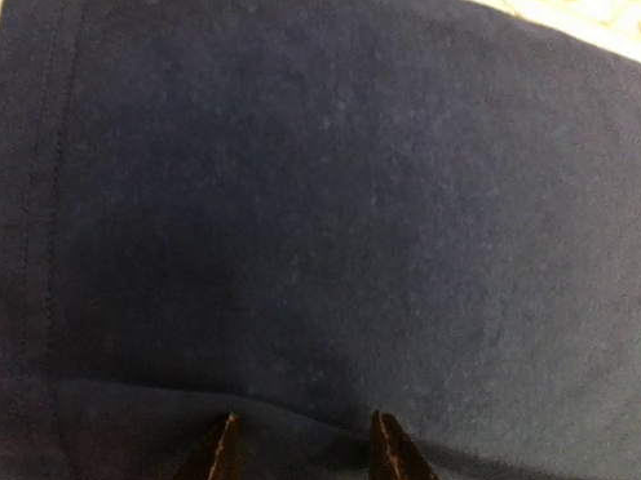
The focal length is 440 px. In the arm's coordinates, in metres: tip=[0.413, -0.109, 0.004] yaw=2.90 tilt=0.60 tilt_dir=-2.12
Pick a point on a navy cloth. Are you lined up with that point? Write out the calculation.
Navy cloth: at (295, 192)
Where the gripper would land if lowered vertically: (303, 429)
Gap right in the picture ≈ -0.001 m
Gap up in the picture ≈ 0.057 m
Picture right, in the arm's axes = (cos(yaw), sin(yaw)) = (cos(2.90), sin(2.90)) = (-0.971, 0.239)
Picture up, in the arm's axes = (-sin(yaw), cos(yaw)) = (-0.239, -0.971)
Move = gap right × picture right + gap up × picture up = -0.001 × (-0.971, 0.239) + 0.057 × (-0.239, -0.971) = (-0.013, -0.056) m
Target = tip + move = (0.413, -0.109) + (-0.013, -0.056) = (0.400, -0.165) m
Distance to move = √((-0.013)² + (-0.056)²) = 0.057 m
Lined up (within 0.02 m)? 0.057 ≥ 0.02, so no
